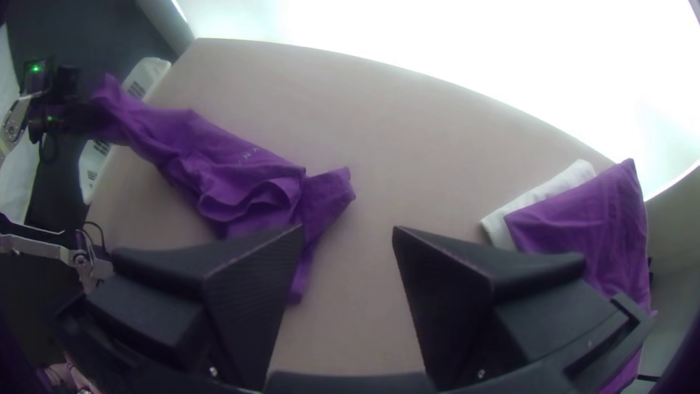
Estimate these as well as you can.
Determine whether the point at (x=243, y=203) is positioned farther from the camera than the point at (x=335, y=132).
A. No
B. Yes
A. No
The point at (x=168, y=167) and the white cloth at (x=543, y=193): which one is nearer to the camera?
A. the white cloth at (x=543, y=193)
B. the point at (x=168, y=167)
A. the white cloth at (x=543, y=193)
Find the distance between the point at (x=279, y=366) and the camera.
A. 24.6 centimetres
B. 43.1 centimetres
A. 24.6 centimetres
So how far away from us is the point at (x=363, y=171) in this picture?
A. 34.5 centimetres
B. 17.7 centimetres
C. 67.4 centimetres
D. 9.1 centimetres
A. 34.5 centimetres
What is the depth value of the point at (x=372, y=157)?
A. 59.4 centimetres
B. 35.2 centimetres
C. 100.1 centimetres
B. 35.2 centimetres
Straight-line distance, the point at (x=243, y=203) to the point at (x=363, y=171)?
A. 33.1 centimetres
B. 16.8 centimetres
B. 16.8 centimetres
